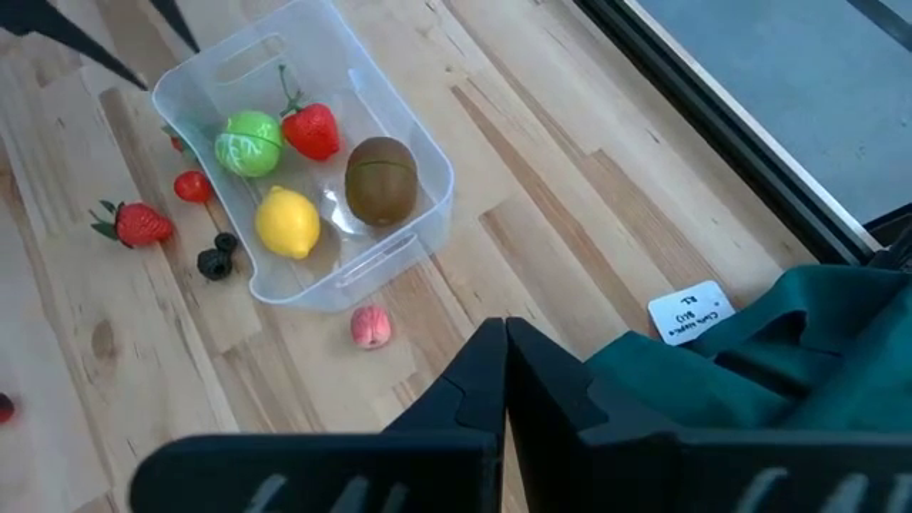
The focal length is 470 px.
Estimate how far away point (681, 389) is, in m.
0.269
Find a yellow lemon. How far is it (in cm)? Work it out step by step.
Pixel: (288, 224)
Edge pixels: (257, 208), (318, 239)
Apparent size = √((318 - 257)² + (239 - 208)²) = 68 px
Real size ≈ 4.9 cm
Depth = focal length × real size / apparent size = 470 × 4.9 / 68 = 33.9 cm
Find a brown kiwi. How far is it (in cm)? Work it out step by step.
Pixel: (381, 178)
Edge pixels: (381, 137), (381, 227)
Apparent size = 227 - 137 = 90 px
Real size ≈ 6.6 cm
Depth = focal length × real size / apparent size = 470 × 6.6 / 90 = 34.5 cm
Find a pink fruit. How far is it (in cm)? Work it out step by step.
Pixel: (371, 328)
Edge pixels: (371, 305), (371, 348)
Apparent size = 348 - 305 = 43 px
Real size ≈ 3.0 cm
Depth = focal length × real size / apparent size = 470 × 3.0 / 43 = 32.8 cm
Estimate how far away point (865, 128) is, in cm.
128.5
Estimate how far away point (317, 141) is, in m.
0.368
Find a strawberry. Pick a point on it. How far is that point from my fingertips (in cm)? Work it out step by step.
Where the fingertips would meet: at (506, 337), depth ≈ 10.9 cm
Strawberry: at (312, 131), depth ≈ 36.2 cm
Forward = object depth - fingertip depth = 36.2 - 10.9 = 25.3 cm
Right of the fingertips ≈ -12.7 cm
Down from the fingertips ≈ -11.8 cm
Straight-line distance = √(forward² + right² + down²) = √(25.3² + (-12.7)² + (-11.8)²) = 30.7 cm
